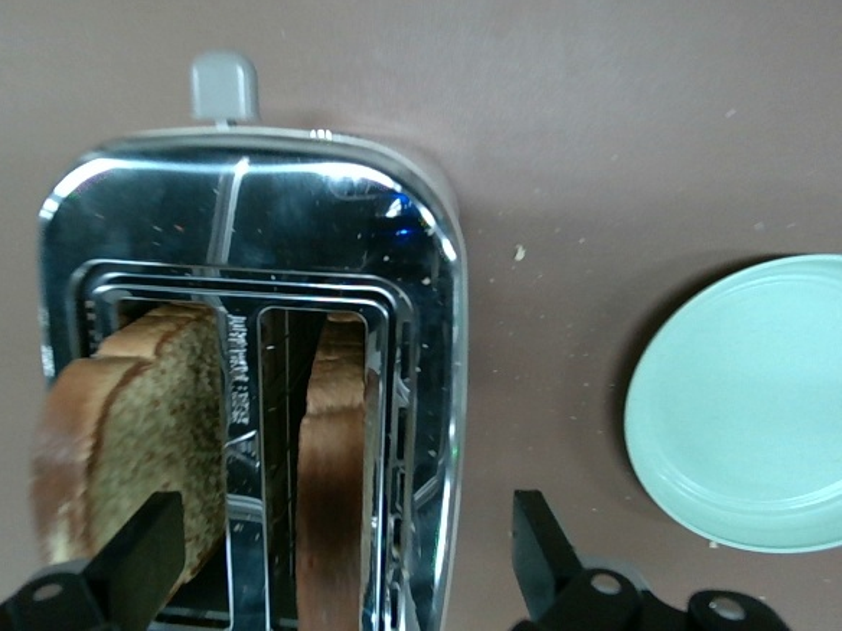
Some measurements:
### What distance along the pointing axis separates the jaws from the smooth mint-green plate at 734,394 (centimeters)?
19.4 cm

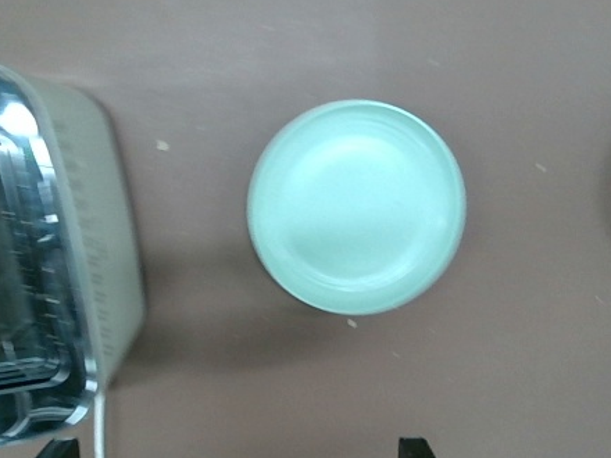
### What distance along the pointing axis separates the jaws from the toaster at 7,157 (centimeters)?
16.7 cm

